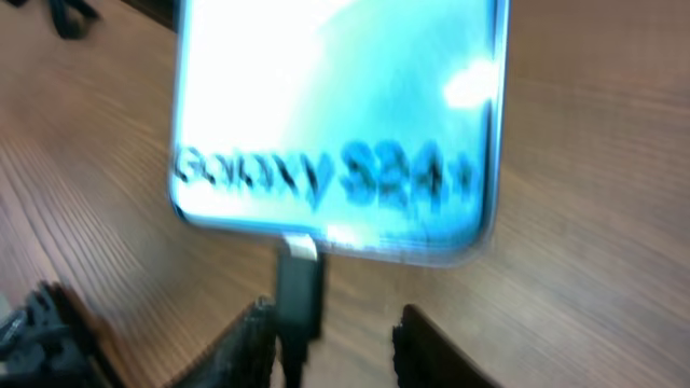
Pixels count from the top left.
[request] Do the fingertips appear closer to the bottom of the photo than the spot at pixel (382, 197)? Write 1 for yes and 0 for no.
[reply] 1
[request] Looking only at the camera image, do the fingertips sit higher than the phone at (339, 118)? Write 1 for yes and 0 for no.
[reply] 0
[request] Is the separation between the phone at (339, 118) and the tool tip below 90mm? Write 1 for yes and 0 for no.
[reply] 1
